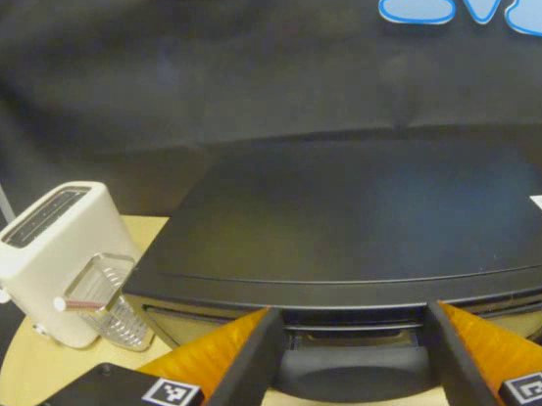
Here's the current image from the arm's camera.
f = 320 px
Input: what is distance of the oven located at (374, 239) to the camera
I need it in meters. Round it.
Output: 0.19 m.
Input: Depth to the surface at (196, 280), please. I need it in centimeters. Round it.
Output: 18 cm.
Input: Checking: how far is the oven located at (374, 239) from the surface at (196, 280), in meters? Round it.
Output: 0.11 m.
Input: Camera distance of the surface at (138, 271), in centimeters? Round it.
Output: 19 cm.
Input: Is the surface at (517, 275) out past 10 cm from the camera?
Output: Yes.
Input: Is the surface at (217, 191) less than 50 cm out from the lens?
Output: Yes.
